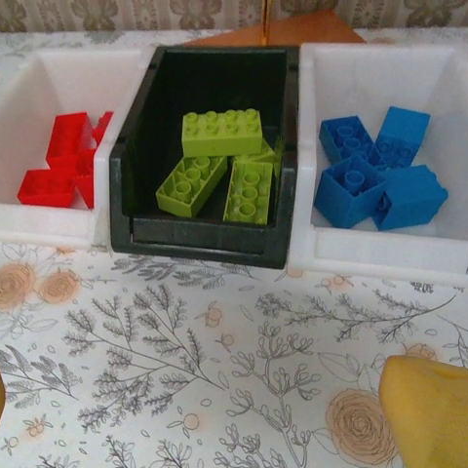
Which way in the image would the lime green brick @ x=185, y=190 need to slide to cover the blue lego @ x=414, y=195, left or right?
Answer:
right
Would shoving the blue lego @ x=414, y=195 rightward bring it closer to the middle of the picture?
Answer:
no
